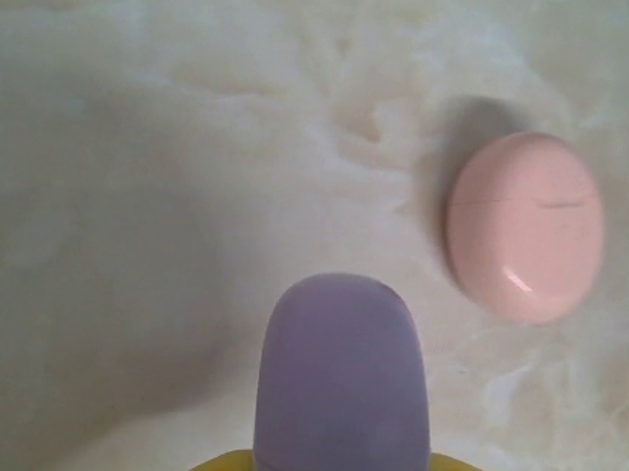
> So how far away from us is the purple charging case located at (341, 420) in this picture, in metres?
Close to 0.06 m.
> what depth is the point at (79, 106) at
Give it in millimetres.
The camera is 108 mm from the point at (79, 106).
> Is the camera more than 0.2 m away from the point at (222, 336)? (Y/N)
N
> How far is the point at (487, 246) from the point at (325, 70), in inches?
It comes to 2 in.
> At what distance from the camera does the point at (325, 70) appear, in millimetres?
The depth is 138 mm.
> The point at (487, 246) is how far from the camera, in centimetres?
14 cm or so.
